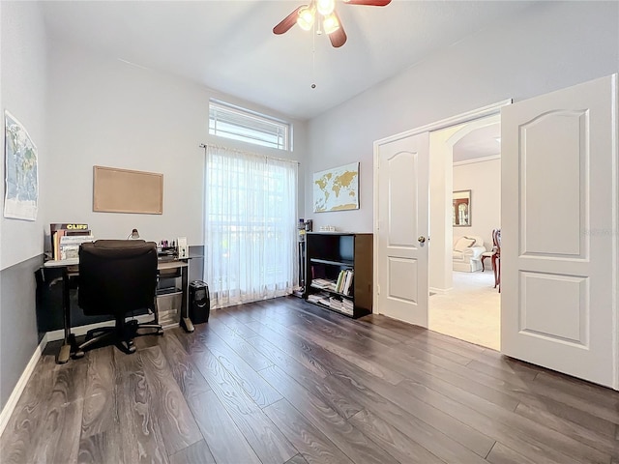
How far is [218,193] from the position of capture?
3.49 metres

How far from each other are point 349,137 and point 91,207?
316 cm

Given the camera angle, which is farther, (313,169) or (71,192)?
(313,169)

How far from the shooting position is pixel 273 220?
3971mm

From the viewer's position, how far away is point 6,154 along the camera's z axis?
146 centimetres

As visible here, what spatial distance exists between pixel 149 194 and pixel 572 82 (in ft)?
13.1

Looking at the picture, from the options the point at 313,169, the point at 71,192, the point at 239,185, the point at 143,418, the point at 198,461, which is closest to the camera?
the point at 198,461

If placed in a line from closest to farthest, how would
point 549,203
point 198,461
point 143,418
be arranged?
point 198,461 → point 143,418 → point 549,203

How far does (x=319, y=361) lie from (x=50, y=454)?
1553mm

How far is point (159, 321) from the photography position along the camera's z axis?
285 centimetres

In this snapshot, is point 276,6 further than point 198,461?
Yes

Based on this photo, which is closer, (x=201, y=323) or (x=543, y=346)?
(x=543, y=346)

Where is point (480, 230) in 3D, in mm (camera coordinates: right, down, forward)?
(4505, -38, 7020)

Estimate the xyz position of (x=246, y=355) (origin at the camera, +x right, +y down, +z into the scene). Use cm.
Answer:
(-53, 103, 222)

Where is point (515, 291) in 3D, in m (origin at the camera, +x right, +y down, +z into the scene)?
(1.66, 0.48, 2.15)

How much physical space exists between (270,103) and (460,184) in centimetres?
594

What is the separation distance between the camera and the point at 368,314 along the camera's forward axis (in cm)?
332

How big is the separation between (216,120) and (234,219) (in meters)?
1.39

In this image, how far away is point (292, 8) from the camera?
2.22 meters

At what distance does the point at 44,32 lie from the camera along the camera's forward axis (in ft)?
7.85

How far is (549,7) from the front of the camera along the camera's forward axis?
6.85 ft

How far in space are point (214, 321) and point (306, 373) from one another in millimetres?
1549

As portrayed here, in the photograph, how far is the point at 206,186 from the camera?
3.43 m
